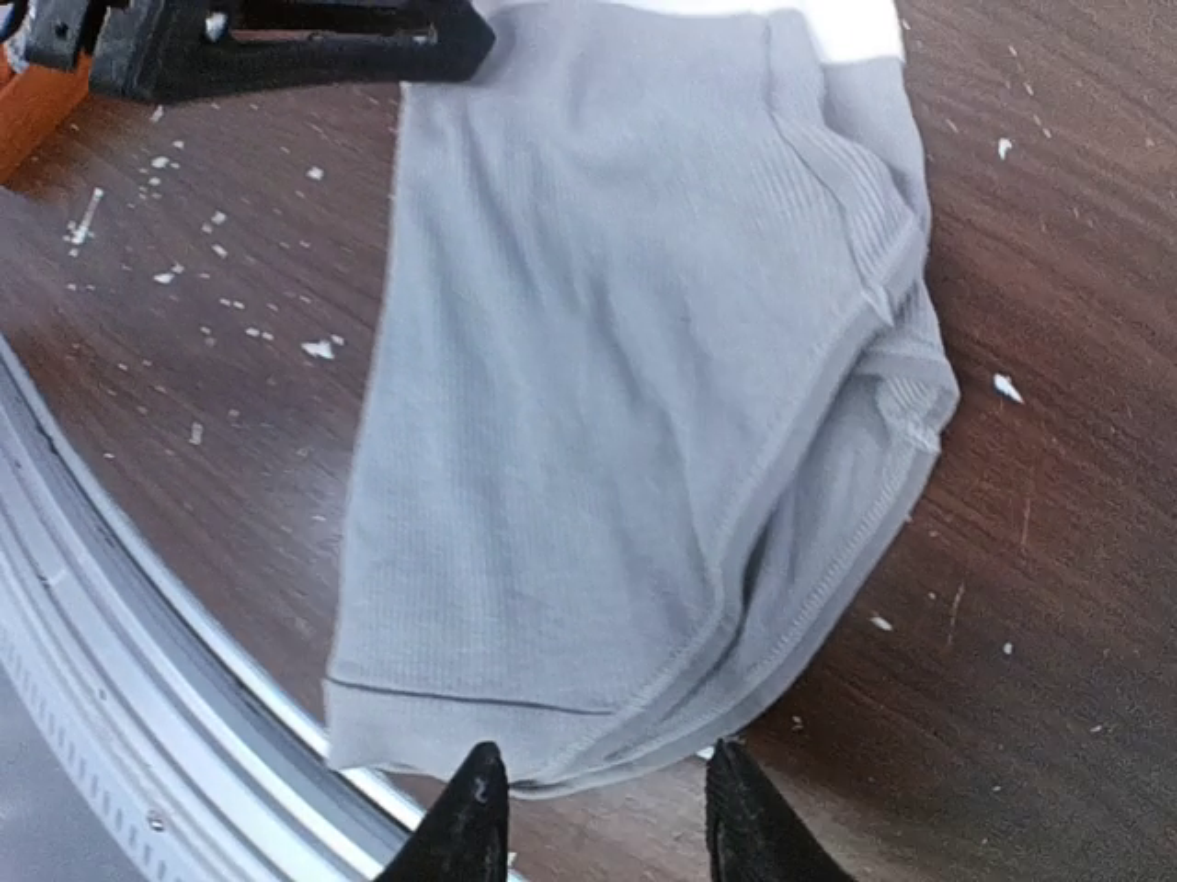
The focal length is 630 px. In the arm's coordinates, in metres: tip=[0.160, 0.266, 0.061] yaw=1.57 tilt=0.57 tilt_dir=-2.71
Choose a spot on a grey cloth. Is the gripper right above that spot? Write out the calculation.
Grey cloth: at (659, 405)
Where the gripper would land: (660, 687)
Offset right in the image ≈ 0.001 m
Offset up in the image ≈ 0.067 m
Image right, in the arm's axes = (cos(yaw), sin(yaw)) = (cos(1.57), sin(1.57)) = (0.001, 1.000)
Image up, in the arm's axes = (-sin(yaw), cos(yaw)) = (-1.000, 0.001)
Move = offset right * image right + offset up * image up = 0.001 * (0.001, 1.000) + 0.067 * (-1.000, 0.001) = (-0.067, 0.001) m
New position = tip + move = (0.160, 0.266) + (-0.067, 0.001) = (0.093, 0.267) m
Length of the move = sqrt((-0.067)^2 + 0.001^2) = 0.067 m
Lined up (within 0.02 m)? 0.067 >= 0.02, so no
